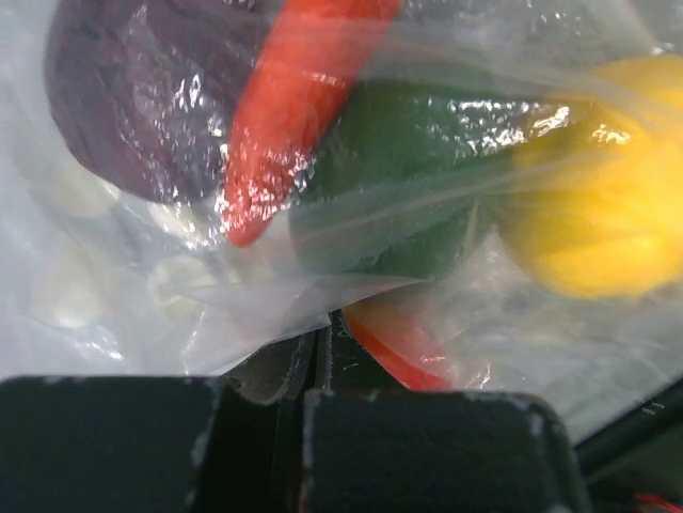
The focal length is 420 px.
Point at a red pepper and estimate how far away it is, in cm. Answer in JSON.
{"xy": [318, 47], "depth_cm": 13.9}
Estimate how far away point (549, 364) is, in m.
0.22
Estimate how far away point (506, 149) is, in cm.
15.1
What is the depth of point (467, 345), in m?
0.20
